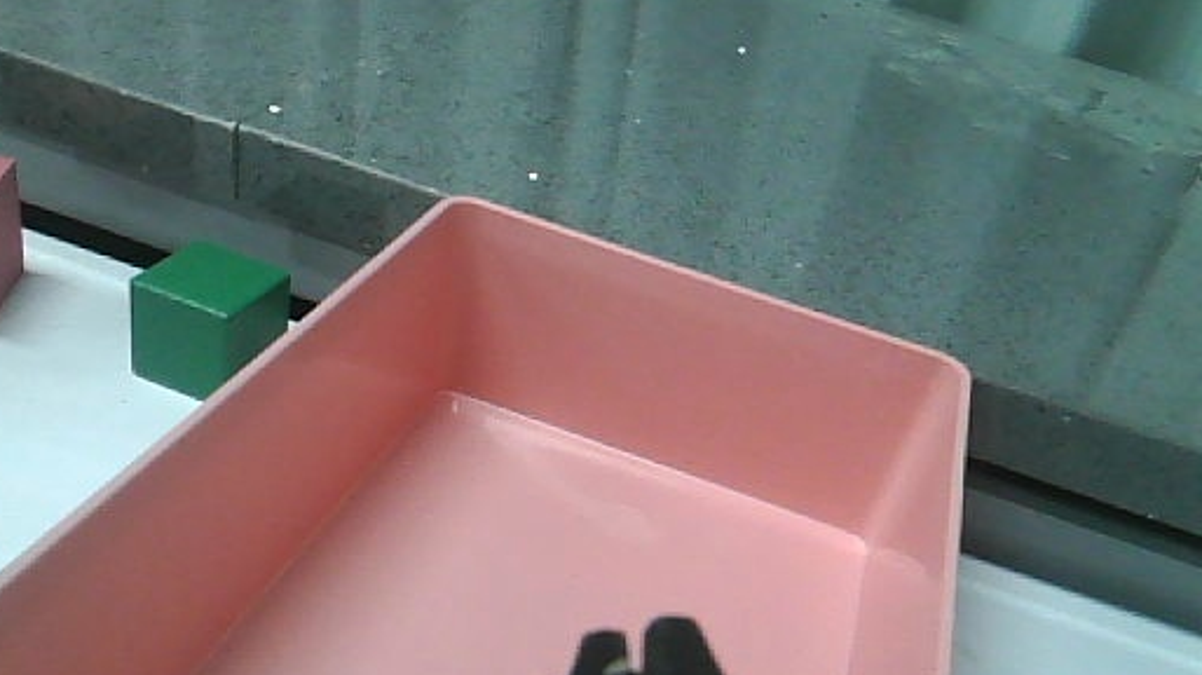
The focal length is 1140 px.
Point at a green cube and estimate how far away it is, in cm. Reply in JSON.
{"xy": [209, 305], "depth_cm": 48.2}
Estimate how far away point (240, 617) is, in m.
0.403
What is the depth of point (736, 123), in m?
0.692
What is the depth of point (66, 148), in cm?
55.2
